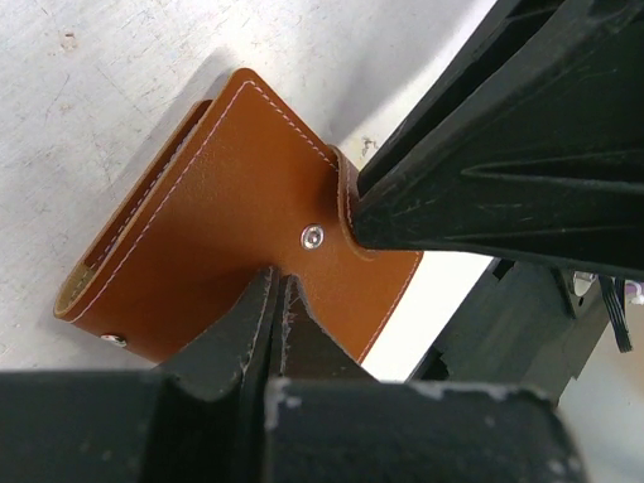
### depth from camera for the point at [523, 196]
Give it in inches. No need to be exact.
5 in.

### I wonder if the point at [207, 174] is further away from the camera than the point at [464, 13].
No.

### The point at [464, 13] from the point at [207, 174], distance? Give it in inches. No need to be exact.
5 in.

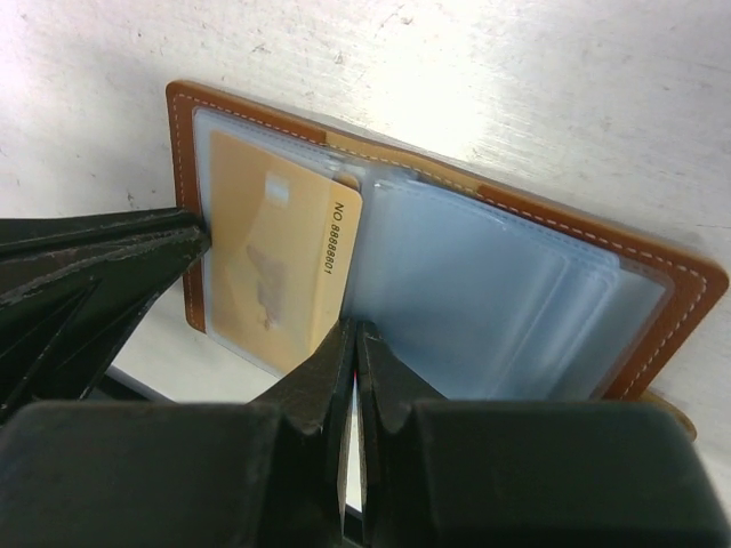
### depth from camera for the point at [348, 42]
Give it in inches. No need to be exact.
4 in.

### I wonder if the point at [602, 46] is further away from the camera than the point at [375, 218].
No.

### The point at [657, 254] from the point at [375, 218], distance? Give it in inches. No need to be exact.
3 in.

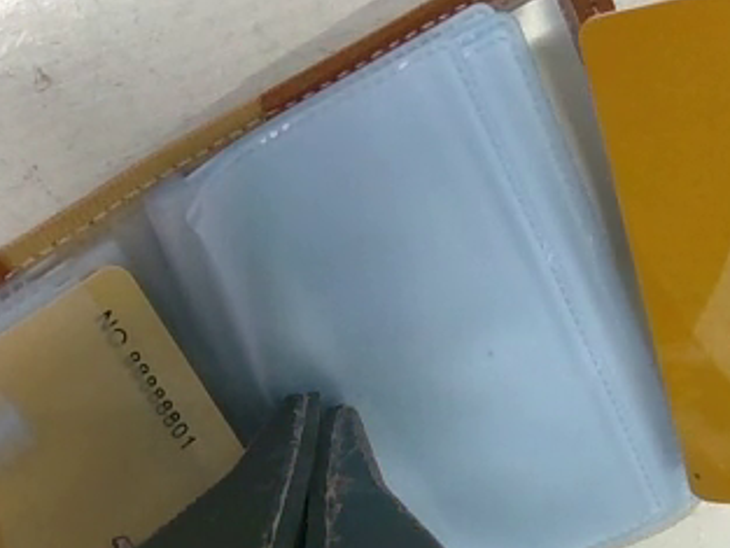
### depth from camera for the point at [612, 150]
Give it in inches. No need to be exact.
5 in.

### I wonder if the point at [362, 516] is further away from the camera than the point at [696, 546].
No.

### The point at [362, 516] from the point at [696, 546], distance? Give it in inches. No need to be exact.
5 in.

